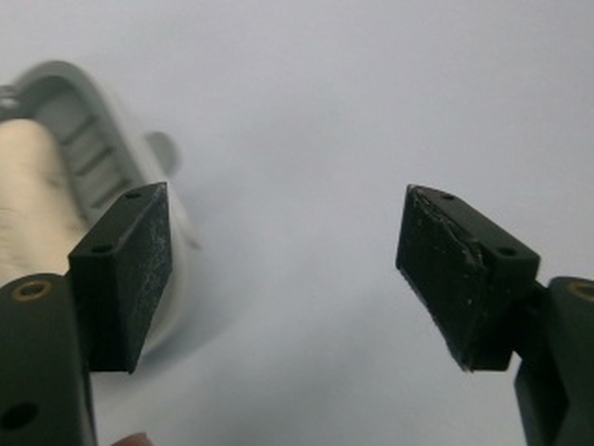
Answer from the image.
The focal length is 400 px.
### Please estimate how far the cream-coloured roll at pixel column 10, row 212 lies from the small grey oval container at pixel column 90, row 151. Answer in inches. Reply in plain English.
Best guess: 1.6 inches.

### Is the cream-coloured roll at pixel column 10, row 212 or point column 199, row 376 the nearer one? Reply in plain English.
The cream-coloured roll at pixel column 10, row 212 is closer.

### Distance of the small grey oval container at pixel column 90, row 151 from camera < 4.7 inches?
No

### What distance separates point column 41, row 112 from the camera? Answer in inches. Reply in plain English.
About 6.7 inches from the camera.

### What's the straight distance from point column 388, row 311 over to point column 396, row 216? Answer in inches. Reply in plain English.
Just about 2.0 inches.

